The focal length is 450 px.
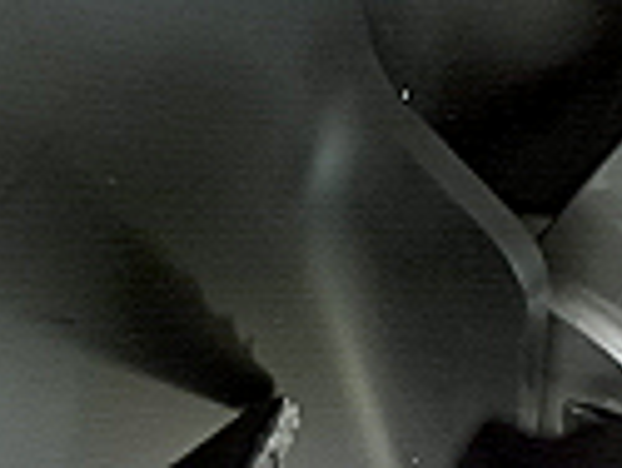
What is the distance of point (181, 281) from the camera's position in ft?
0.36

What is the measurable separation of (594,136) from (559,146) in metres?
0.02

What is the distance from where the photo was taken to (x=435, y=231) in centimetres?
11.6

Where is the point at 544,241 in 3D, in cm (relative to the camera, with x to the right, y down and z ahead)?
(6.5, 0.2, 12.0)

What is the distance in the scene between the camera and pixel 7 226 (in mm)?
89

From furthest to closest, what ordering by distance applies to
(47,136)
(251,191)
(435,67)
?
(435,67) → (251,191) → (47,136)

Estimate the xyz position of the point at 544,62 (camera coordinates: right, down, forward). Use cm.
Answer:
(10.8, -8.0, 20.0)

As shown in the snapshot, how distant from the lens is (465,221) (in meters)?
0.11

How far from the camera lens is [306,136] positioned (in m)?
0.12

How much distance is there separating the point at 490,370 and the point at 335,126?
0.08 metres

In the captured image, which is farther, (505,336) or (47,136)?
(505,336)

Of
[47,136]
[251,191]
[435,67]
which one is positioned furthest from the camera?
[435,67]

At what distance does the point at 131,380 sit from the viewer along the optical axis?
0.357 ft

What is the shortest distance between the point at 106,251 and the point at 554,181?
0.471ft

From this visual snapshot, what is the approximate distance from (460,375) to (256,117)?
9.6cm

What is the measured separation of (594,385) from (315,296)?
84 mm

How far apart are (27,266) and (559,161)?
0.564 feet

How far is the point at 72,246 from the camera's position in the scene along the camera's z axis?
9.6 centimetres

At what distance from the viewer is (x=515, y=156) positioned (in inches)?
6.89

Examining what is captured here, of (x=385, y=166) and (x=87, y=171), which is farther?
(x=385, y=166)

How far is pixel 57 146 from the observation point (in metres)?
0.09

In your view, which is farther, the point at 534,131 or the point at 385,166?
the point at 534,131

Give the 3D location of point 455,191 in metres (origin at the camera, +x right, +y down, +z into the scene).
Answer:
(0.037, -0.011, 0.111)
